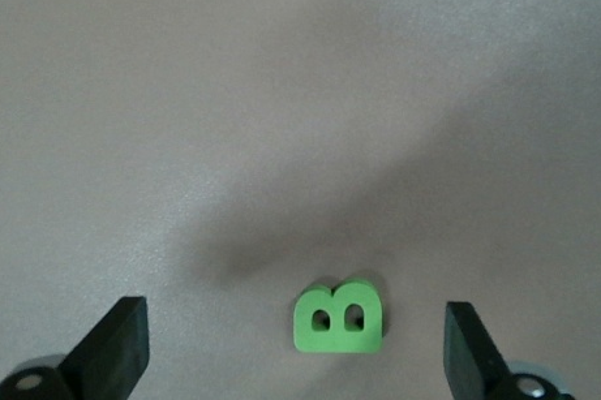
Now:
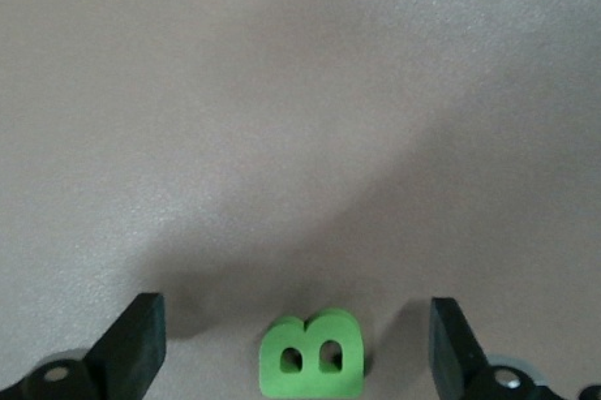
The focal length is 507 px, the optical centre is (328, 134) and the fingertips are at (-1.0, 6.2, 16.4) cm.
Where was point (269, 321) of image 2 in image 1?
[302, 288]
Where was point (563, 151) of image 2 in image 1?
[554, 144]
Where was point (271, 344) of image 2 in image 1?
[304, 307]
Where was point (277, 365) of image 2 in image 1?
[308, 324]
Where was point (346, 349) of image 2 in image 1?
[367, 312]
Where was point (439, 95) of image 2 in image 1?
[447, 96]
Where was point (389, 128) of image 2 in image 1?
[403, 124]
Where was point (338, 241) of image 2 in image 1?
[360, 221]
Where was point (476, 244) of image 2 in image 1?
[479, 224]
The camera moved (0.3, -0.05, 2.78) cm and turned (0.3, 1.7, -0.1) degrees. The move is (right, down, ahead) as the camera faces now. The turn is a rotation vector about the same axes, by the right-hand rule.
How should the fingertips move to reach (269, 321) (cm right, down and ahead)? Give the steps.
Match in image 1: (302, 288)
Lens distortion: small
With the camera's turn undone = (302, 288) rotated by (-0.3, -1.7, 0.1) degrees = (287, 291)
Parallax in y = 291 - 321 = -30 px
Pixels from centre = 291 - 134 = 157 px
Depth = (focal length · move down - pixels from centre · move ahead) / parallax = (507 · (-0.05) - 157 · 2.78) / (-30) = (-25.35 - 436.46) / (-30) = -461.81 / (-30) = 15.4 cm
Right of the camera = (x - centre x) · depth / focal length = (269 - 328) · 15.4 / 507 = -1.8 cm
Down from the camera = (y - centre y) · depth / focal length = (321 - 134) · 15.4 / 507 = 5.7 cm
From the fingertips = (right, down, depth) - fingertips = (-1.8, 5.7, 15.4) - (-1.0, 6.2, 16.4) = (-0.8, -0.5, -1.0) cm
Between the fingers? yes
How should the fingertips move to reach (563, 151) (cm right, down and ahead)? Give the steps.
Match in image 1: (554, 144)
Lens distortion: small
With the camera's turn undone = (554, 144) rotated by (-0.3, -1.7, 0.1) degrees = (536, 147)
Parallax in x = 536 - 563 = -27 px
Pixels from centre = 536 - 328 = 208 px
Depth = (focal length · move right - pixels from centre · move ahead) / parallax = (507 · 0.3 - 208 · 2.78) / (-27) = (152.1 - 578.24) / (-27) = -426.14 / (-27) = 15.8 cm
Right of the camera = (x - centre x) · depth / focal length = (563 - 328) · 15.8 / 507 = 7.3 cm
Down from the camera = (y - centre y) · depth / focal length = (151 - 134) · 15.8 / 507 = 0.5 cm
From the fingertips = (right, down, depth) - fingertips = (7.3, 0.5, 15.8) - (-1.0, 6.2, 16.4) = (8.3, -5.7, -0.6) cm
Between the fingers? no
